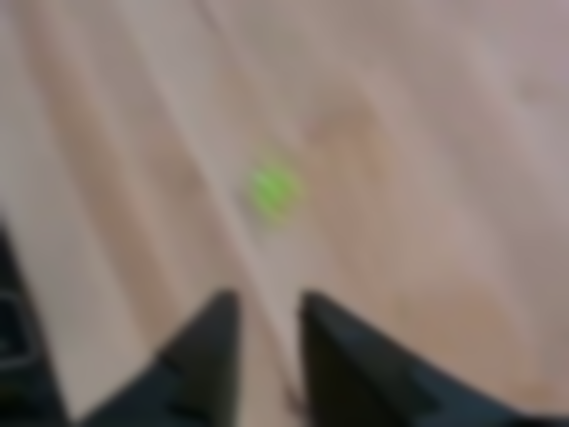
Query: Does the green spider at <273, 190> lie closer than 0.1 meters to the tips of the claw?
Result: no
